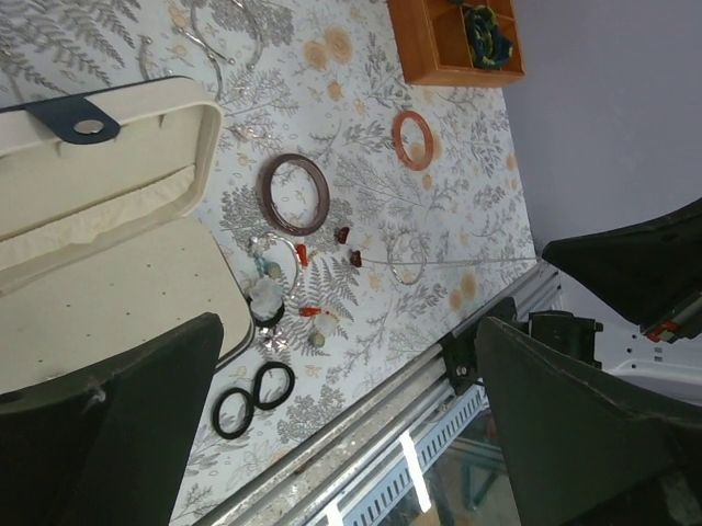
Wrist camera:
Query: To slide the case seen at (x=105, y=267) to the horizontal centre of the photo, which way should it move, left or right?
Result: Right
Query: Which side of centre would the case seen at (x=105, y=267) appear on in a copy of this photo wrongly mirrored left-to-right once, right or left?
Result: Right
